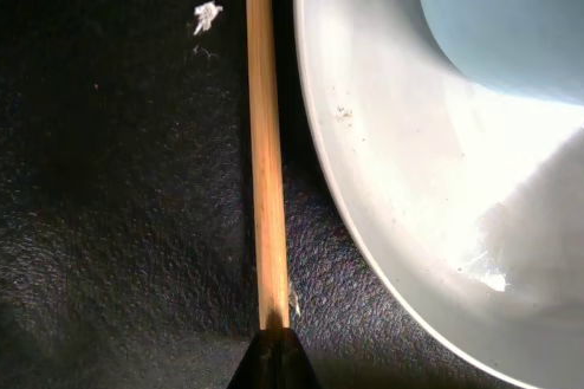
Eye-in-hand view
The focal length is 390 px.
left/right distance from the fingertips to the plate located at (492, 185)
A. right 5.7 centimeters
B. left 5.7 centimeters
A
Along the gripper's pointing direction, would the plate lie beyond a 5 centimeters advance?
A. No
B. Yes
A
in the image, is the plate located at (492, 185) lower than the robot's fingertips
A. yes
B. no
B
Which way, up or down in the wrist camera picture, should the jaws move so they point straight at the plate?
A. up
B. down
A
